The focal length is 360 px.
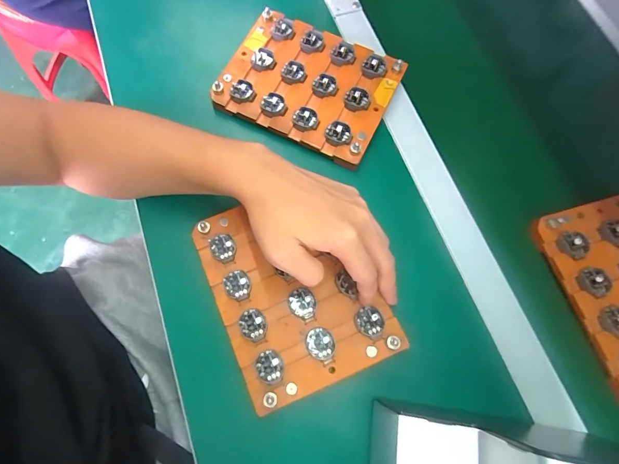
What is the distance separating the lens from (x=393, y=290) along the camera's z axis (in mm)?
334

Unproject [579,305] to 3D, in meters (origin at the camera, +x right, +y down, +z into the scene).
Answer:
(0.263, 0.072, 0.376)

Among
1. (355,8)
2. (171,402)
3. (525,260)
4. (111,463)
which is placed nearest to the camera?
(111,463)

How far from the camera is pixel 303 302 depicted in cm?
33.3

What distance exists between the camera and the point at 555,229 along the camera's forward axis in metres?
0.40

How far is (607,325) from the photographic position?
0.37 metres

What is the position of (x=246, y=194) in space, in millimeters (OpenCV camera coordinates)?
(-52, -30, 285)

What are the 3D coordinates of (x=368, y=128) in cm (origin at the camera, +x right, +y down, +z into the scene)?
(6.4, -11.5, 40.2)

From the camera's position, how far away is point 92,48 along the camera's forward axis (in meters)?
0.91

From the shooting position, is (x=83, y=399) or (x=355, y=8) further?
(x=355, y=8)

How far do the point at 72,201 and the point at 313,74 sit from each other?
1.15m

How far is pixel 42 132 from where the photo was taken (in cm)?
31.5

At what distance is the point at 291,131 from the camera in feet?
1.29

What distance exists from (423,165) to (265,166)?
0.657ft

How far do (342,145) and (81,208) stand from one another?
1154 millimetres

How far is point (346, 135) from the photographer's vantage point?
39.1 centimetres

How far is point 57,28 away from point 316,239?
1.03m

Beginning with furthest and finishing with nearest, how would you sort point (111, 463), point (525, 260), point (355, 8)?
point (525, 260)
point (355, 8)
point (111, 463)

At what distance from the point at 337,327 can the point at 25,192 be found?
54.29 inches

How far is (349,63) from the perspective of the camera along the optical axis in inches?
16.59

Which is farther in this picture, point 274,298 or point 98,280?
point 98,280

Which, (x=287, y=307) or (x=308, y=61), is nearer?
(x=287, y=307)

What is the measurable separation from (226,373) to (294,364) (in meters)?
0.14
